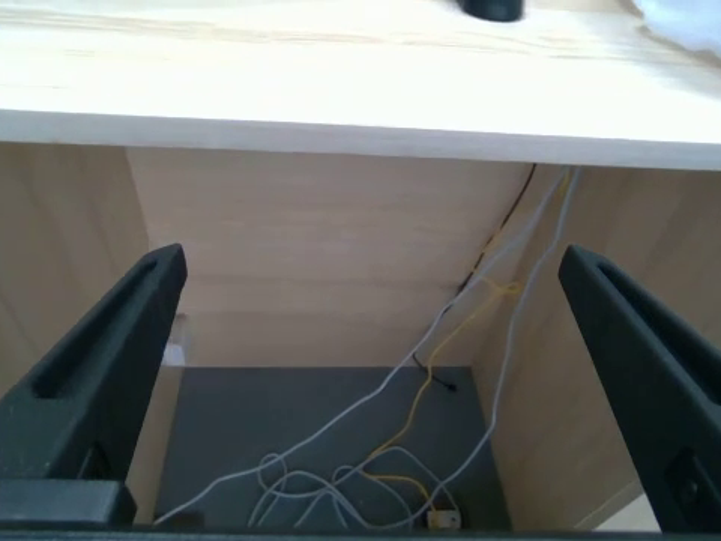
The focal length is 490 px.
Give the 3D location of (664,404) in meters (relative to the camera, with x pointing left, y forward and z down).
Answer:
(-0.056, 0.092, 0.025)

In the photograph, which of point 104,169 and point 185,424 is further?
point 185,424

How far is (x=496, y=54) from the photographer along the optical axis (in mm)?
334

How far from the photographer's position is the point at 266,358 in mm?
1122

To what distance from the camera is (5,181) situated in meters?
0.42

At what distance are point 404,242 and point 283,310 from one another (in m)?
0.29

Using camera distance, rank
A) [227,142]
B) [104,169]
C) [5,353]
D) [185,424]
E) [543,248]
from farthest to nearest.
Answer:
1. [185,424]
2. [543,248]
3. [104,169]
4. [5,353]
5. [227,142]

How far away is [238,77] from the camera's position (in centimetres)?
27.3

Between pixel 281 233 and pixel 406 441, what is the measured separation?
0.53 m

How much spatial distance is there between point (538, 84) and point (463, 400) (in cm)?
92.5

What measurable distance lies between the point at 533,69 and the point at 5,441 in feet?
1.12

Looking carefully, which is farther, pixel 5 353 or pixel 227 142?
pixel 5 353

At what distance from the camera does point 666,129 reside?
0.969 feet

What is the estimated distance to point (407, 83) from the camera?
0.963ft

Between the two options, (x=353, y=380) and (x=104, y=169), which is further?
(x=353, y=380)

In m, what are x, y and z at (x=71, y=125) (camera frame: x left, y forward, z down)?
(0.146, 0.243, -0.073)

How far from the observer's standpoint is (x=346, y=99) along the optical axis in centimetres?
27.2

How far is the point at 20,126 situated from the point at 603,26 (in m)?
0.40

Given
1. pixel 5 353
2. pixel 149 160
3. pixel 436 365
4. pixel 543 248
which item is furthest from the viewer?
pixel 436 365

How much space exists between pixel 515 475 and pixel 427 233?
20.36 inches

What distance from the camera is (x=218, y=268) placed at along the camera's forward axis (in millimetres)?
899

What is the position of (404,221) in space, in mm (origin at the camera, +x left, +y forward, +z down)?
(-74, 866, -84)

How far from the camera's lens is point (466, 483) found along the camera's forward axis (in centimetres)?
103.1
